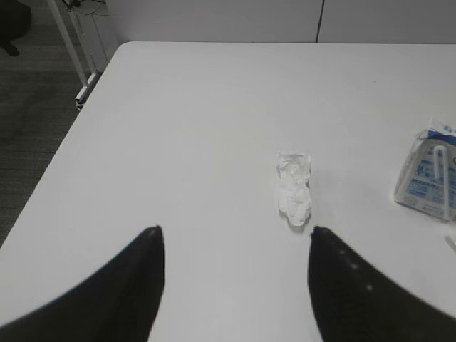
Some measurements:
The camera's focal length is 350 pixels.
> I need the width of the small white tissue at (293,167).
Around 0.036 metres, I'd say.
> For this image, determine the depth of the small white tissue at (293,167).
Around 0.443 metres.
